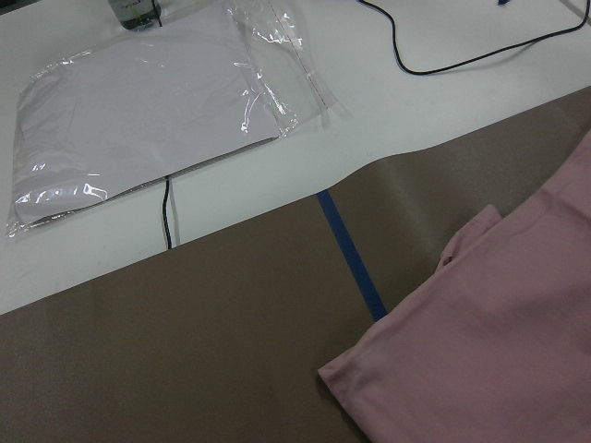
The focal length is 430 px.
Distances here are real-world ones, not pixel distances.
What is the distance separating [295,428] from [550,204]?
0.754ft

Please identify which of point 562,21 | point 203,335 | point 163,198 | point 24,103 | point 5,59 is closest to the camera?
point 203,335

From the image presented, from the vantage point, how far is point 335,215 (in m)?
0.33

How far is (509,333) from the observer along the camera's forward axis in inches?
10.35

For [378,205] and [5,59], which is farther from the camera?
[5,59]

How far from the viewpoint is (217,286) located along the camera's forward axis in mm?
314

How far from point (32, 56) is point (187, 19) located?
0.27 m

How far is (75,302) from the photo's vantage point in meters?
0.33

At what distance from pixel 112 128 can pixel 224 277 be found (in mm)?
350

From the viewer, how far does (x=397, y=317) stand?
278mm

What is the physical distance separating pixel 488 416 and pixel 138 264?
0.26 metres

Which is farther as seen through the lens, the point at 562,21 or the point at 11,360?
the point at 562,21

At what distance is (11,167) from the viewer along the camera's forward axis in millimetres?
568

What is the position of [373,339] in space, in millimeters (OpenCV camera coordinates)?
(50, 74, 275)

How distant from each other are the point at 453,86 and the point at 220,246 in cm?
35.6

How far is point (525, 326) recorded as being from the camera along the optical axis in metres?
0.26

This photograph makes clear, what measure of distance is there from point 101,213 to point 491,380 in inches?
17.18

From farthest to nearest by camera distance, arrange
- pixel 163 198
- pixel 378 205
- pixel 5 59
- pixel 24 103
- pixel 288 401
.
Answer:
pixel 5 59
pixel 24 103
pixel 163 198
pixel 378 205
pixel 288 401

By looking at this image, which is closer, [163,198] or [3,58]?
[163,198]

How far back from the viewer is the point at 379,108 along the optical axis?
1.686 ft

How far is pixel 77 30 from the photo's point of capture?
0.71 metres

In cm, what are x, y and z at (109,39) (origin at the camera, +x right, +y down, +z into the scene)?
(-29.5, -29.2, 67.7)

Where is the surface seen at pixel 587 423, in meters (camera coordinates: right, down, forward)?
(0.159, 0.109, 0.233)
